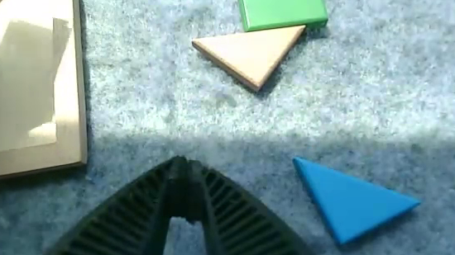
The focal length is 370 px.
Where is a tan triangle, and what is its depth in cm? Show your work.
Pixel: (249, 55)
Edges: (248, 32), (255, 90)
Apparent size = √((255 - 248)² + (90 - 32)²) = 58 px
Real size ≈ 2.5 cm
Distance = focal length × real size / apparent size = 370 × 2.5 / 58 = 15.9 cm
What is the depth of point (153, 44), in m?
0.17
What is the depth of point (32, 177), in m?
0.15
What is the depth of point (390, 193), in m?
0.14
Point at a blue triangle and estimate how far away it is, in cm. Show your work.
Pixel: (354, 206)
Edges: (336, 238), (357, 178)
Apparent size = √((357 - 336)² + (238 - 178)²) = 64 px
Real size ≈ 2.3 cm
Distance = focal length × real size / apparent size = 370 × 2.3 / 64 = 13.3 cm
